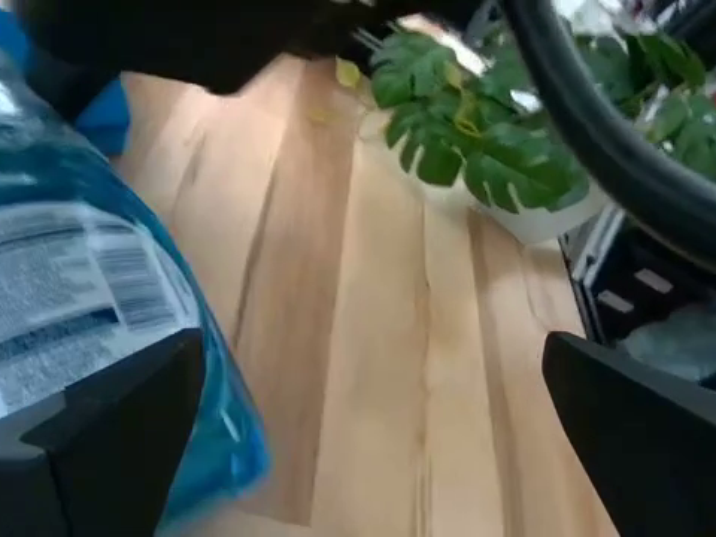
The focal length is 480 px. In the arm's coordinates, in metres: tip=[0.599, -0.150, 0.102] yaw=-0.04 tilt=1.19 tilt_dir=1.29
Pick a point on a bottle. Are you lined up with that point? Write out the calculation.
Bottle: pixel (32, 282)
Spot straight below the gripper: (244, 478)
Offset right in the image: about -0.076 m
Offset up in the image: about 0.014 m
Image right, in the arm's axes = (cos(yaw), sin(yaw)) = (cos(-0.04), sin(-0.04)) = (0.999, -0.040)
Image up, in the arm's axes = (-sin(yaw), cos(yaw)) = (0.040, 0.999)
Move = offset right * image right + offset up * image up = -0.076 * (0.999, -0.040) + 0.014 * (0.040, 0.999) = (-0.075, 0.017) m
New position = tip + move = (0.599, -0.150) + (-0.075, 0.017) = (0.524, -0.133) m
Length of the move = sqrt((-0.075)^2 + 0.017^2) = 0.077 m
Lined up (within 0.02 m)? 0.077 >= 0.02, so no
